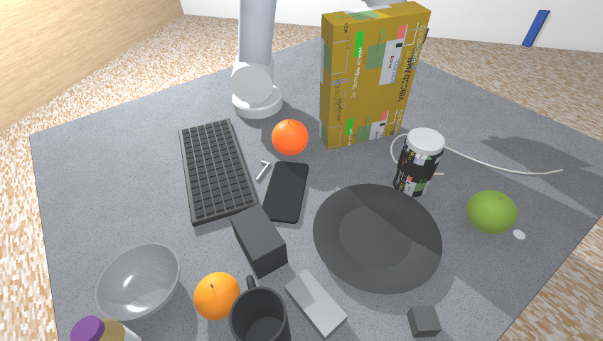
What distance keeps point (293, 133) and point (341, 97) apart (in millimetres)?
125

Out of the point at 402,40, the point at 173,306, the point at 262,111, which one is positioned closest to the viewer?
the point at 173,306

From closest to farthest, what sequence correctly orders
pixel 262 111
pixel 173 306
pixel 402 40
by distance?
pixel 173 306 < pixel 402 40 < pixel 262 111

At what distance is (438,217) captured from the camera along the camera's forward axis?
0.57 meters

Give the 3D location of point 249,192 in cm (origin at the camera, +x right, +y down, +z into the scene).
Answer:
(-10.4, 4.4, 60.4)

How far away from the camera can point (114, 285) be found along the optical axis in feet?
1.57

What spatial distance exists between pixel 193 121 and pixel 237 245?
41.1 centimetres

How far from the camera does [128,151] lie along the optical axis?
72.3 cm

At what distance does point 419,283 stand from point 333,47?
0.42m

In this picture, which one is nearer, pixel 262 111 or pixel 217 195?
pixel 217 195

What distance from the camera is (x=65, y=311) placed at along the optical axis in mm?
468

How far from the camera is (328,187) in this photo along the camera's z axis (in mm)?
629

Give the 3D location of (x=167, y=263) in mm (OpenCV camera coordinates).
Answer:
(-226, 156, 506)

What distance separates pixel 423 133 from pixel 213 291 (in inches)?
17.03

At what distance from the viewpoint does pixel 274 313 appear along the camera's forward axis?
43.7cm

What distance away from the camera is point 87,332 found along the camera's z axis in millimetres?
338

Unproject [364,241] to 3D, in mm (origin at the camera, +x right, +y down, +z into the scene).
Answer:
(112, 127, 535)

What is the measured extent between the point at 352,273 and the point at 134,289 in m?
0.35

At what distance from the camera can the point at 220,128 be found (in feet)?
2.48

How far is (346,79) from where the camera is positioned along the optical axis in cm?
58.8

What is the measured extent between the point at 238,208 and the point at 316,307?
237 mm

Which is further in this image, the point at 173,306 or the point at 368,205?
the point at 368,205
